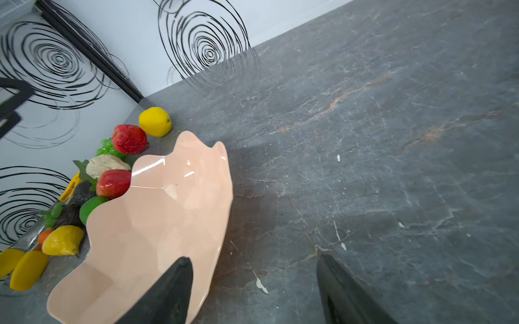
1. What is the distance between the camera and the lemon at (154, 118) in cm?
43.5 centimeters
2. Tell me the sideways distance I'd have to cover to line up with the fruit bowl at (165, 222). In cm, please.
left 13.0 centimeters
3. Does aligning the hand with the lemon at (154, 118) involve moving right?
no
